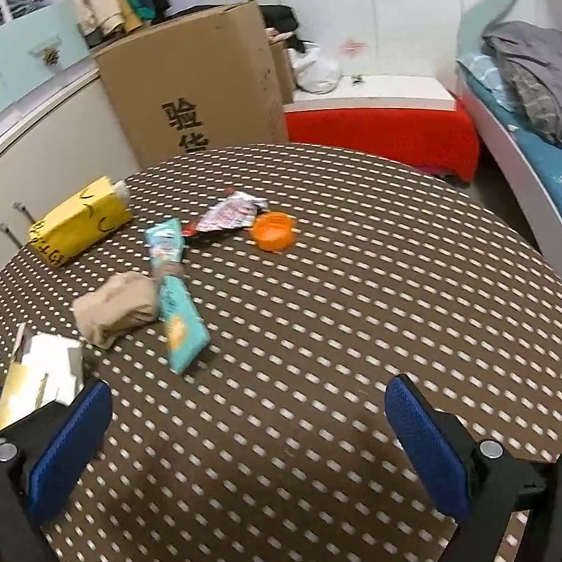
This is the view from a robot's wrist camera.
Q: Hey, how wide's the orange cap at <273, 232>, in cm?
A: Probably around 3.2 cm.
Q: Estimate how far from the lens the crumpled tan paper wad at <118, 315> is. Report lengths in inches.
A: About 8.1 in from the camera.
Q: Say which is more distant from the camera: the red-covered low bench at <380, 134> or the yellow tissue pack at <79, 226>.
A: It's the red-covered low bench.
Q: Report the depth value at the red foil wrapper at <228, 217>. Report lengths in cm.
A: Approximately 25.7 cm.
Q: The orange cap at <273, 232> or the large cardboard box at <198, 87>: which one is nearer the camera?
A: The orange cap.
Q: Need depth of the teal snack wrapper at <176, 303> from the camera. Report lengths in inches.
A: I'd estimate 7.7 in.
